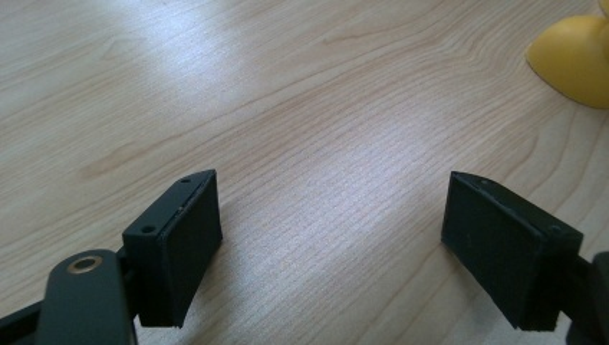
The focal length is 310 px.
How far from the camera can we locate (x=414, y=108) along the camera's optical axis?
0.131 metres

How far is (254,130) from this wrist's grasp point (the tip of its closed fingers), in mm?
39

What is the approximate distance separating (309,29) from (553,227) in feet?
0.436

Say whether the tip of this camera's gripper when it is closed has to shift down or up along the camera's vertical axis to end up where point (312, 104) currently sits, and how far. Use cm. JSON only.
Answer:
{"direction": "up", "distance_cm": 3.5}

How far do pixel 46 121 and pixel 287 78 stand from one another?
9.9 centimetres

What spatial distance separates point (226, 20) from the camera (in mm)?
157

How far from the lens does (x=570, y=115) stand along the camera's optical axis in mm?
131

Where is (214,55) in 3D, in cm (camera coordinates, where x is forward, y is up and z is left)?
(14.4, 5.4, 4.1)

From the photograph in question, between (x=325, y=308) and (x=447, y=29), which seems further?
(x=447, y=29)

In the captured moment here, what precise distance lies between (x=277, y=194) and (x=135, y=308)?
0.187 ft

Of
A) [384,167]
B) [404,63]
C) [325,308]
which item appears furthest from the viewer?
[404,63]

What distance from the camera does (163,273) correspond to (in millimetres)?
63

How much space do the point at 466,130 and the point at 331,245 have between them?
75mm

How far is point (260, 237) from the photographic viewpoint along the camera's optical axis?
0.335 ft

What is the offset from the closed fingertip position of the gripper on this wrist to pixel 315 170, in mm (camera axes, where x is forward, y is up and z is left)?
(3, 7, 6)

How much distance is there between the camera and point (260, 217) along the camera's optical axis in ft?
0.347

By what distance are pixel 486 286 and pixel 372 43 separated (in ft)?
0.387

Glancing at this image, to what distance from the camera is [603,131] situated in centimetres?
12.7

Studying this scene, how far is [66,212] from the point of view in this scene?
0.344 ft

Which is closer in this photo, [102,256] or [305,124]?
[102,256]

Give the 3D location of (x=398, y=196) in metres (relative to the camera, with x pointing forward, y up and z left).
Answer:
(0.111, -0.009, -0.034)

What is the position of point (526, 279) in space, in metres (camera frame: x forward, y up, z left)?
(0.063, -0.022, -0.046)

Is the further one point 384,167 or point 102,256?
point 384,167

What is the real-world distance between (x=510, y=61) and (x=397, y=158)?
0.085 m

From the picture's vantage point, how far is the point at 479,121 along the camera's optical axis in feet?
0.422

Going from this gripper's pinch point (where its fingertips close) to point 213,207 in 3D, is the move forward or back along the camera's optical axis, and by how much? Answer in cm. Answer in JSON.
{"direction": "back", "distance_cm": 2.8}

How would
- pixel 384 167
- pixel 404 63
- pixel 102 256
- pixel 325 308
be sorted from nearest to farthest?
pixel 102 256, pixel 325 308, pixel 384 167, pixel 404 63
